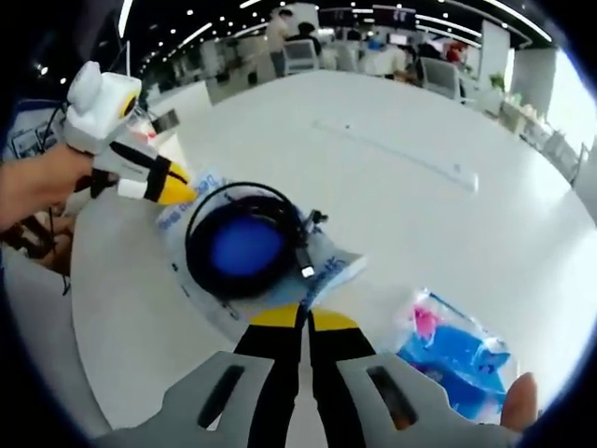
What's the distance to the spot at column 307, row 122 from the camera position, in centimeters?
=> I'd say 34.5 centimeters.
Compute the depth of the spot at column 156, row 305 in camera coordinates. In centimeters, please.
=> About 14.6 centimeters from the camera.
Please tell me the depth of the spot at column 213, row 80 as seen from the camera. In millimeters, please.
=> Approximately 3435 millimeters.
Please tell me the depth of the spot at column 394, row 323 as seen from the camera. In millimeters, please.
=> 124 millimeters.
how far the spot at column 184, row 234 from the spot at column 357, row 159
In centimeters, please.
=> It comes to 23.7 centimeters.
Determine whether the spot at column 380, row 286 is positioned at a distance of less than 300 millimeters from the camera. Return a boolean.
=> true
